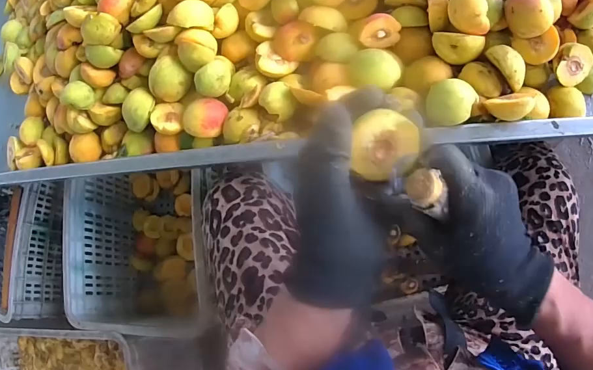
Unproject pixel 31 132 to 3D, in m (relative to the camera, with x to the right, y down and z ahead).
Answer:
(-0.500, -0.091, 0.623)

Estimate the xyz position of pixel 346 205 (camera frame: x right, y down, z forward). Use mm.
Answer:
(36, 15, 288)

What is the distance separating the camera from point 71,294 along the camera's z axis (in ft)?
2.40

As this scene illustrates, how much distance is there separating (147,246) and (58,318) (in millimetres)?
404

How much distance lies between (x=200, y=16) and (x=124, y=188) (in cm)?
61.9

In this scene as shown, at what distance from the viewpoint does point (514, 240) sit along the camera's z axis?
0.836ft

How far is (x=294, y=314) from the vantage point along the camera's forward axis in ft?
1.01

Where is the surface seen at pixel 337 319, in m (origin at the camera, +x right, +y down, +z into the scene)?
(0.031, 0.110, 0.311)

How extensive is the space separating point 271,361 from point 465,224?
188 millimetres

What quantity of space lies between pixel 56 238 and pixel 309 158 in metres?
0.96

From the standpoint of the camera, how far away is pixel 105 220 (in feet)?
2.92

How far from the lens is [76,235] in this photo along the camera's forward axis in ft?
2.57

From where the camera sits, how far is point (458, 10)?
0.41m

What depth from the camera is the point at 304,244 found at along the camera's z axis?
299 millimetres

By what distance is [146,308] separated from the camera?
94.2cm

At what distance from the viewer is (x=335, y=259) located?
0.966 ft
